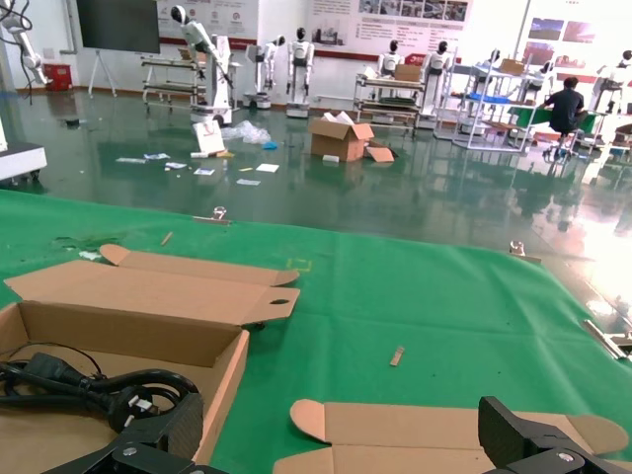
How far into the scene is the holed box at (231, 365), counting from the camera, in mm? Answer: 335 millimetres.
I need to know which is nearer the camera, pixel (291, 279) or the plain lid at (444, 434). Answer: The plain lid at (444, 434).
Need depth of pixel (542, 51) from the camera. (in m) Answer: 4.807 metres.
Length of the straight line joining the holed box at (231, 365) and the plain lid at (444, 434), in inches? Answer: 8.0 inches.
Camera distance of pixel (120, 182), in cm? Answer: 319.9 centimetres.
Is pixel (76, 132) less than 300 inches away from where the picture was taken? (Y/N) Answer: Y.
